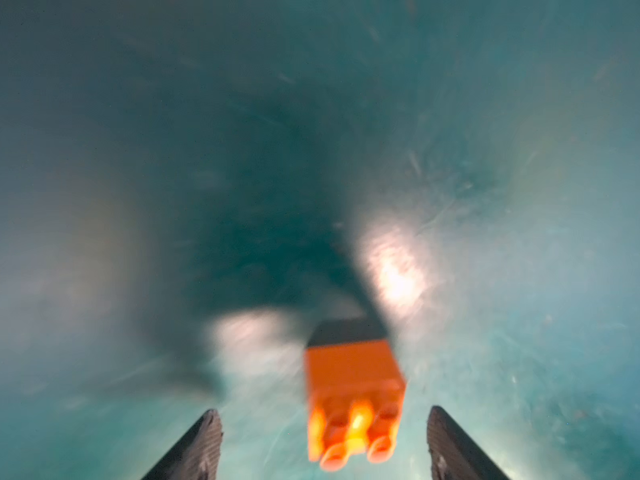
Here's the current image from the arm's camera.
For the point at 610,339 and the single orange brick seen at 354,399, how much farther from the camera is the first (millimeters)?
37 millimetres

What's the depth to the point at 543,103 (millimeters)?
74 millimetres

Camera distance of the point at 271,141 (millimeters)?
69 millimetres

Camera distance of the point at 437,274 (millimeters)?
93 millimetres

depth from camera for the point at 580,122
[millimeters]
78 millimetres

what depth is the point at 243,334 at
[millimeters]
91 millimetres

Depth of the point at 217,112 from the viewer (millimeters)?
65 millimetres

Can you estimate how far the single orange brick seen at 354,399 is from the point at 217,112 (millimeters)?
86 millimetres

